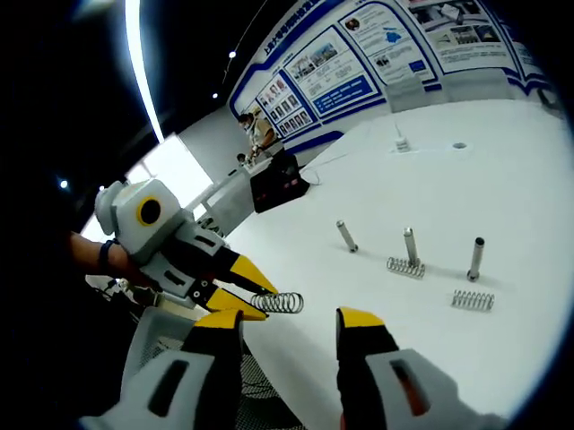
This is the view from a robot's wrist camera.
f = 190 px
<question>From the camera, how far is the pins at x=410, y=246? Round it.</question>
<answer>approximately 18 centimeters</answer>
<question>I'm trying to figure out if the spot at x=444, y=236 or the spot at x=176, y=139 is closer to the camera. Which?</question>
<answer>the spot at x=444, y=236</answer>
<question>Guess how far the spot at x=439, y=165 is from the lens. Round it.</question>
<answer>approximately 30 centimeters</answer>
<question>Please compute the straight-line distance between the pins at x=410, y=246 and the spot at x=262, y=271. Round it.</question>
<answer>approximately 30 centimeters</answer>
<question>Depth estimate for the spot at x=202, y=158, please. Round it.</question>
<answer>approximately 400 centimeters</answer>
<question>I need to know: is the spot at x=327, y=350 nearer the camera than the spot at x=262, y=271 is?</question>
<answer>yes</answer>
